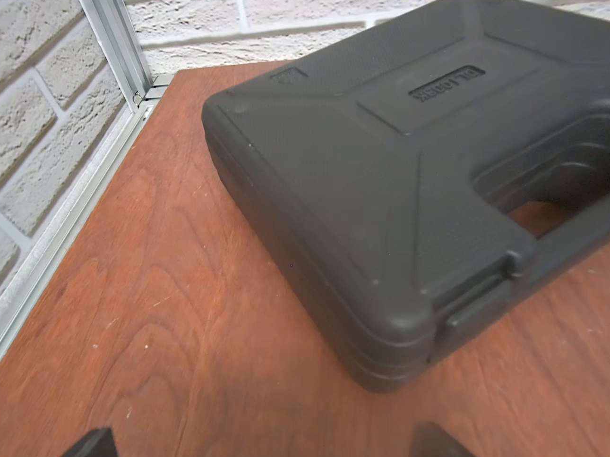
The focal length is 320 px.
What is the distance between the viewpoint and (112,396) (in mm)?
158

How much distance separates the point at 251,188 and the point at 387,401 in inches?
4.75

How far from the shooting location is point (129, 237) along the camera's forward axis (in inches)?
9.12

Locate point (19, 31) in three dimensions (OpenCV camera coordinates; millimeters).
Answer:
(-260, -168, 270)

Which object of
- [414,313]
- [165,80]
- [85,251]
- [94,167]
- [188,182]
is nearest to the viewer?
[414,313]

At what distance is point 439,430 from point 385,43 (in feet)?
0.705

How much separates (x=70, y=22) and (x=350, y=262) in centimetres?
40.1

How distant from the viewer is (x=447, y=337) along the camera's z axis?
0.378 ft

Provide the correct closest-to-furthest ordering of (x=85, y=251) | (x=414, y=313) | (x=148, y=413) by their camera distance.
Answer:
(x=414, y=313) → (x=148, y=413) → (x=85, y=251)

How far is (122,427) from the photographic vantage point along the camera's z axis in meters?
0.147

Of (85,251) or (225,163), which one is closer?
(225,163)

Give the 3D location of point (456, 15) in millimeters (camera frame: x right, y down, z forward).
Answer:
(101, -135, 239)

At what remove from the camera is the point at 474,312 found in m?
0.113

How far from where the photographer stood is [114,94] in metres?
0.379

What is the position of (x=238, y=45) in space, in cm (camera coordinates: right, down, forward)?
(-8.4, -21.1, 39.8)

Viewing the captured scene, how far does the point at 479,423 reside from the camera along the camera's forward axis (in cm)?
14.3

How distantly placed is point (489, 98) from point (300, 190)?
10.7cm

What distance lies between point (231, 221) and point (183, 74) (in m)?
0.241

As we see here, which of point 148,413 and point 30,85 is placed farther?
point 30,85

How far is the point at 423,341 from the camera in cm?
10.9

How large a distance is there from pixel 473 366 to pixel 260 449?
0.107 m

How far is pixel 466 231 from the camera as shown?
12.7 cm
